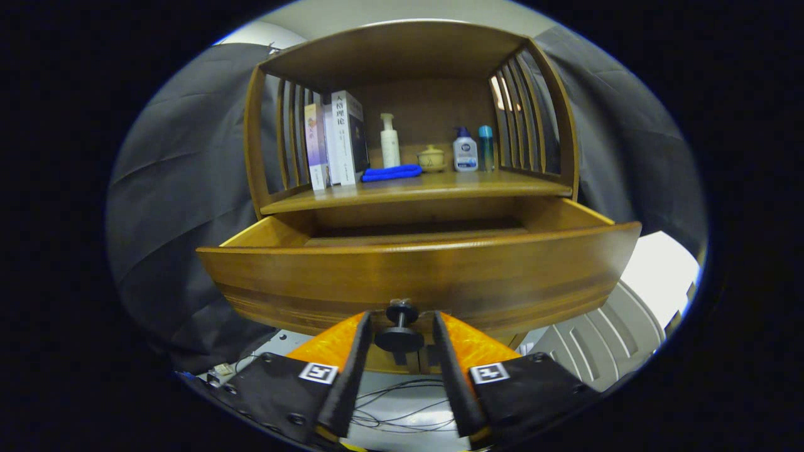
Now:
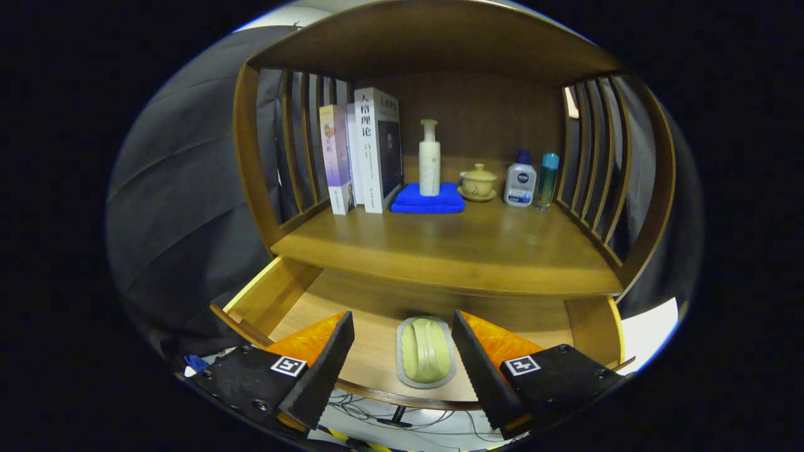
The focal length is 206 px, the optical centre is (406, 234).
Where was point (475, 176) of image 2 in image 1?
[428, 152]
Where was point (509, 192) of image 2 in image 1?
[457, 161]
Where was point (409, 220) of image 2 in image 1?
[378, 184]
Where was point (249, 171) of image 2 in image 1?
[252, 143]
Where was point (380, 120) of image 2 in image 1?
[351, 115]
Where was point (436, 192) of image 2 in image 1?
[397, 165]
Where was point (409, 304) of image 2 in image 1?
hidden
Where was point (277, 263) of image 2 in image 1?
[267, 219]
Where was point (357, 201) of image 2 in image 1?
[333, 180]
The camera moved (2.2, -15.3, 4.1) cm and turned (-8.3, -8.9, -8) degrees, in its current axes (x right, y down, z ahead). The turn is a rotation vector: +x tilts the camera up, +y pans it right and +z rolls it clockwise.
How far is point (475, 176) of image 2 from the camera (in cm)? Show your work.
In image 1: (428, 152)
Lens distortion: too large to triangulate
Depth ≈ 38.0 cm
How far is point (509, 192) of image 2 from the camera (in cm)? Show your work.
In image 1: (457, 161)
Lens distortion: too large to triangulate
Depth ≈ 38.2 cm
